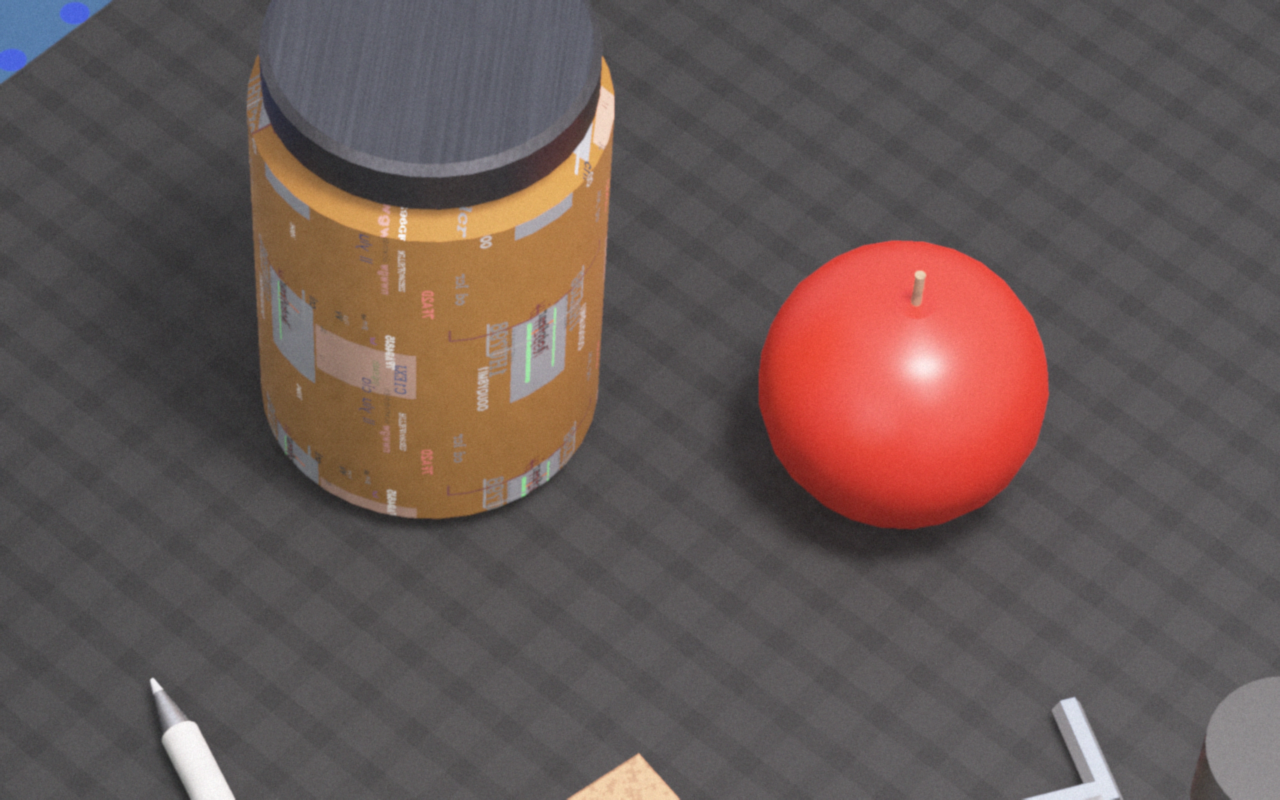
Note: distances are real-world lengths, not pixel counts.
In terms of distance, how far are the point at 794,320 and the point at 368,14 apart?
129mm

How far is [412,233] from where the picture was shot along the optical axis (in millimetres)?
880

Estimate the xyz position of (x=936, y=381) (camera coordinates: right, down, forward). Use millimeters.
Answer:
(69, -4, 929)

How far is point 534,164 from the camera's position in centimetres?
87.7

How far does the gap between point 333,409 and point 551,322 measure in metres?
0.058

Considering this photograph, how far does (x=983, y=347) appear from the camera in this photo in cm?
93.5

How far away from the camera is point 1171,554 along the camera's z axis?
97.5 centimetres

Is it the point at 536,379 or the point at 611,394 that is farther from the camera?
the point at 611,394

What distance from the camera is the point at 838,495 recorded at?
0.946 metres

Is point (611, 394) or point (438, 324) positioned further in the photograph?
point (611, 394)

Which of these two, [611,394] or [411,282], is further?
[611,394]

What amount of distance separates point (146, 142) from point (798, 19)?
177mm

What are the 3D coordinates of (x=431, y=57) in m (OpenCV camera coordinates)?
(-0.046, -0.075, 0.886)

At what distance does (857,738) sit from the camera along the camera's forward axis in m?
0.939

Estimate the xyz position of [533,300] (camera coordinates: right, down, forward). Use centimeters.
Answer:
(-2.4, -2.3, 90.9)

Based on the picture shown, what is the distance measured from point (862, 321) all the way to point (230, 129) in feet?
0.651

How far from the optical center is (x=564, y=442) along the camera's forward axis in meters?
0.967

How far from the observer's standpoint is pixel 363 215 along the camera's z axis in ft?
2.889

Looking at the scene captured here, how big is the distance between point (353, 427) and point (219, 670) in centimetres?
6.5

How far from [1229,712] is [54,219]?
440 millimetres

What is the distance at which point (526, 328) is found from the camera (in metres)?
0.916
